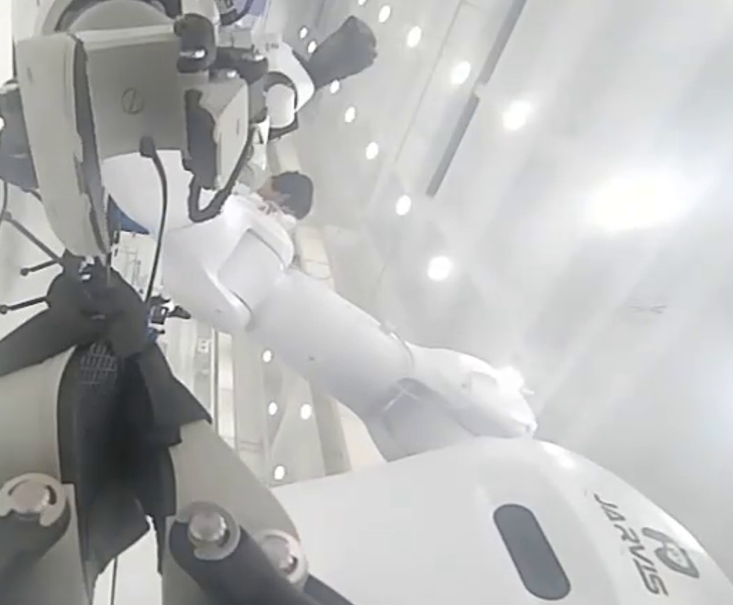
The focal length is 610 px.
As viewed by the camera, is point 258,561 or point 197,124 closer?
point 258,561

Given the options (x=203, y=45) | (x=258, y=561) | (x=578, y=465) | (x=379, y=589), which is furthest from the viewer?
(x=578, y=465)

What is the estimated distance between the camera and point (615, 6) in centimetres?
576.0

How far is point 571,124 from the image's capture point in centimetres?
587.5

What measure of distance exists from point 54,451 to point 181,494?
23 millimetres

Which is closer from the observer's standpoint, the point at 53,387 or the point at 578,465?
the point at 53,387

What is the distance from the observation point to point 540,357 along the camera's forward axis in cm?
581.1

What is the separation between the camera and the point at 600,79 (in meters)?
5.76

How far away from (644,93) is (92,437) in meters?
5.86

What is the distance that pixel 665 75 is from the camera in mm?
5434

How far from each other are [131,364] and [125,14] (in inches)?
7.22

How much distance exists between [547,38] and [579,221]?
157.9 cm

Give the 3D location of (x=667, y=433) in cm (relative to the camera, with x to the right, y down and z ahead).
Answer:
(181.1, 92.8, 505.8)

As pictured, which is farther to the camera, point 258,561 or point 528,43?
point 528,43

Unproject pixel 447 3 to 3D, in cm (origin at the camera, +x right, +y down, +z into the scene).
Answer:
(55.9, -274.6, 682.3)

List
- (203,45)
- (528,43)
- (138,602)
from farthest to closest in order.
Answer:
(528,43) > (138,602) > (203,45)

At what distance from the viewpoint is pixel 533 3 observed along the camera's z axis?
247.38 inches

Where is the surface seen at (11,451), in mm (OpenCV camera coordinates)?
(-59, 25, 90)

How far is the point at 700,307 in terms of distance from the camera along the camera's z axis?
507.8 cm

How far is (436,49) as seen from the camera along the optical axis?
684.8 cm

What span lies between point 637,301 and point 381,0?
4095 millimetres

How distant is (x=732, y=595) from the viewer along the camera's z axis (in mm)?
473

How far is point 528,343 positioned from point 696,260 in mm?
1236
